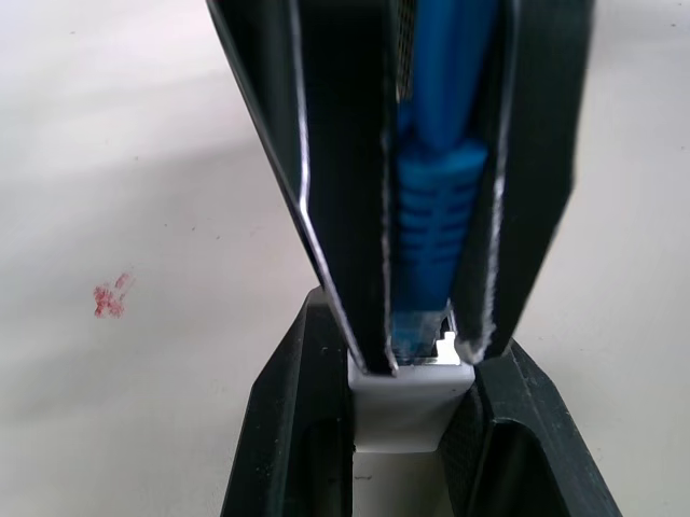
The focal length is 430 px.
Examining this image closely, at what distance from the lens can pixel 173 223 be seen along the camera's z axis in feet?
0.435

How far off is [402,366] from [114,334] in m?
0.088

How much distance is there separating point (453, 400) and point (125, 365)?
0.281 feet

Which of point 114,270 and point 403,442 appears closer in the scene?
point 403,442

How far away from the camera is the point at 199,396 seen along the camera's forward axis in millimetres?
103

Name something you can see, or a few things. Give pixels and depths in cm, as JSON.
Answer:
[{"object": "white coupler", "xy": [408, 401], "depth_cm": 6.6}]

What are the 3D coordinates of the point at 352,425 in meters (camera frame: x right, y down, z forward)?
(0.001, 0.028, 0.072)

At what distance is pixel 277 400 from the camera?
0.203 ft

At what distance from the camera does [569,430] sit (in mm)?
60

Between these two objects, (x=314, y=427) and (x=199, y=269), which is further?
(x=199, y=269)

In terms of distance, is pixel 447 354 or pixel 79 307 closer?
pixel 447 354

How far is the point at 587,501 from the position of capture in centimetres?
5.3

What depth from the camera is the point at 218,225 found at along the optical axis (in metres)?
0.131

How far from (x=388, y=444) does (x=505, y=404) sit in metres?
0.027

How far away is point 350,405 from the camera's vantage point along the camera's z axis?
6.6 centimetres

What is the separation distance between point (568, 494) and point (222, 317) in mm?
89

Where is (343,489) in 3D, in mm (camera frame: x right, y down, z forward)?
(0, 35, 63)

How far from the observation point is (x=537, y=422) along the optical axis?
0.195 feet
